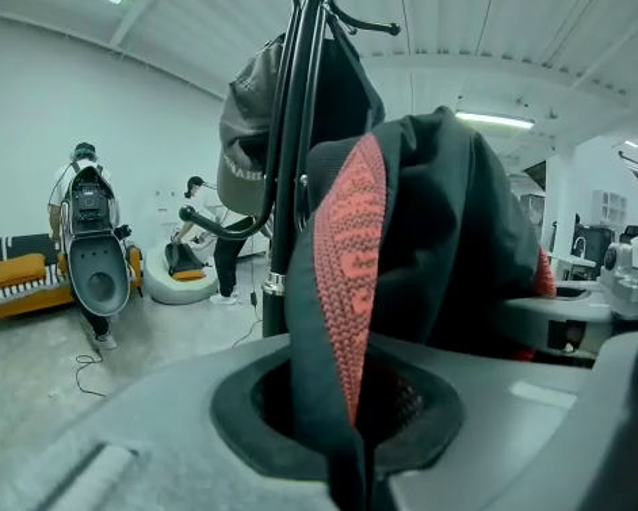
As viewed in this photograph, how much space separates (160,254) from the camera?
2001 millimetres

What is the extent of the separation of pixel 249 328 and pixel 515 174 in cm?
593.2

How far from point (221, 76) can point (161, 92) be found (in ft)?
2.976

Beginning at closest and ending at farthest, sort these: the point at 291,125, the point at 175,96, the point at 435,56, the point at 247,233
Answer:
the point at 291,125
the point at 247,233
the point at 435,56
the point at 175,96

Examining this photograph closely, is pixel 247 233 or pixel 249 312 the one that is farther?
pixel 249 312

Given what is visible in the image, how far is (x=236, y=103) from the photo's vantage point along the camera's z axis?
0.745ft

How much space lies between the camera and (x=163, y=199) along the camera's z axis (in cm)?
213.2

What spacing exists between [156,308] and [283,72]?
2.294 m

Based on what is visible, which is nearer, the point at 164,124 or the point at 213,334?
the point at 213,334

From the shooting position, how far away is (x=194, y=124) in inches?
89.36

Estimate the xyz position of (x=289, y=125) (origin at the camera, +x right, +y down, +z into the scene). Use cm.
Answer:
(-3.5, -14.4, 19.9)

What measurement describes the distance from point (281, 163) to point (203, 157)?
310.5 cm

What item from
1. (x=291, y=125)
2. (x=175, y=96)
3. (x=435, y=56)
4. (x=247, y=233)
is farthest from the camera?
(x=175, y=96)

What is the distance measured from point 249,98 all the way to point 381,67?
8.082 feet

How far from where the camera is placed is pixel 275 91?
0.210 metres

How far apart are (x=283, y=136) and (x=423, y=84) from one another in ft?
10.164

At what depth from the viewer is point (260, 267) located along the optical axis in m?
3.306

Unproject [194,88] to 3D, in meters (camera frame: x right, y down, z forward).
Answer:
(-1.810, -2.291, 2.072)

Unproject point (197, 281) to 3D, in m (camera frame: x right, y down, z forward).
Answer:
(-1.319, 0.302, 2.057)

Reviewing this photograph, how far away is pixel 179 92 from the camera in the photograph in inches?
75.72

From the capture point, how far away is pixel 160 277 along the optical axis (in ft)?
5.944

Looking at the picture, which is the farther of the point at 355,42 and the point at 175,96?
the point at 175,96

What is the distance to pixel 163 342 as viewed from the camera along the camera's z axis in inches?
51.94
